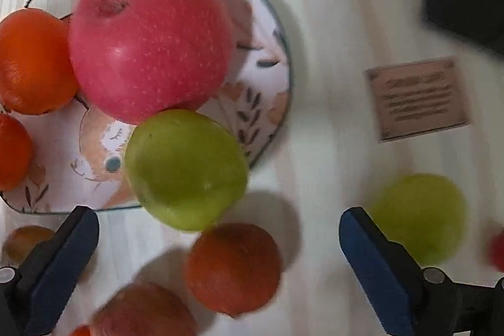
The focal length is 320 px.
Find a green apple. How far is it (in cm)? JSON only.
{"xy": [187, 169], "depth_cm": 12.9}
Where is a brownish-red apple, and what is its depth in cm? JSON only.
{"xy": [145, 327], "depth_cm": 14.5}
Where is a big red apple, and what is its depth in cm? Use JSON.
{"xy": [150, 38], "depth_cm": 13.7}
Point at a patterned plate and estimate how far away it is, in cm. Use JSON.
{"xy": [270, 63], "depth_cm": 18.4}
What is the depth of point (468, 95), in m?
0.167
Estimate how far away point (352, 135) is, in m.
0.185
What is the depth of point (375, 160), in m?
0.179
